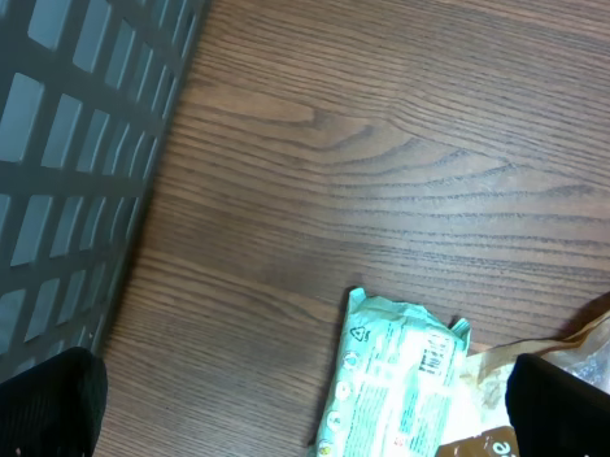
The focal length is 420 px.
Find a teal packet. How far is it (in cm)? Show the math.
Location: (400, 357)
Endpoints: (336, 372), (450, 402)
Span in pixels = √((450 − 336)² + (402 − 372)²) = 118 px
True span ≈ 7.1 cm
Distance = focal length × true span ÷ span in pixels = 420 × 7.1 ÷ 118 = 25.3 cm
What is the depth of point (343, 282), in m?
0.282
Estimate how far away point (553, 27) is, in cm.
26.9
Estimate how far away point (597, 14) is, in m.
0.267
